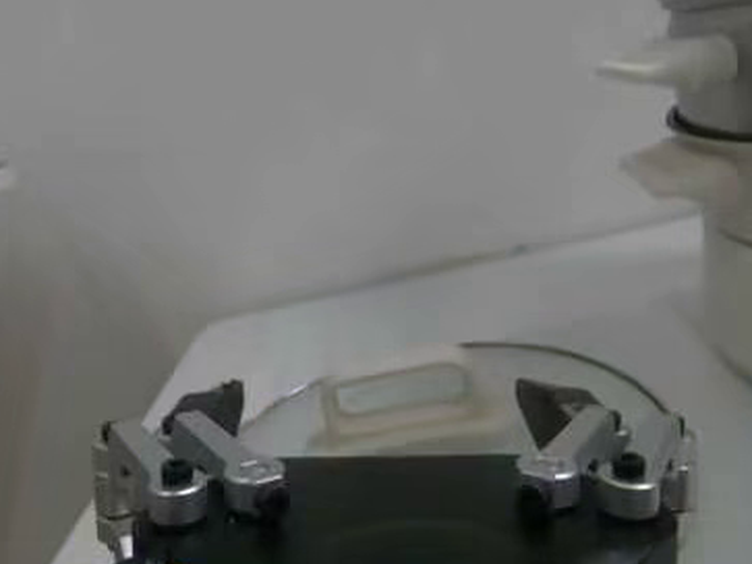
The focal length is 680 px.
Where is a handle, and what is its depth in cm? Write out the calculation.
Position in the image: (686, 65)
Edge pixels: (599, 69), (736, 62)
Size in the image = √((736 − 599)² + (69 − 62)²) = 137 px
Physical size ≈ 7.0 cm
Distance from the camera = focal length × physical size / size in the image = 680 × 7.0 / 137 = 34.7 cm
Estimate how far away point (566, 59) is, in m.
0.647
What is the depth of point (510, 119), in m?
0.667
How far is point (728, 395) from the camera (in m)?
0.385
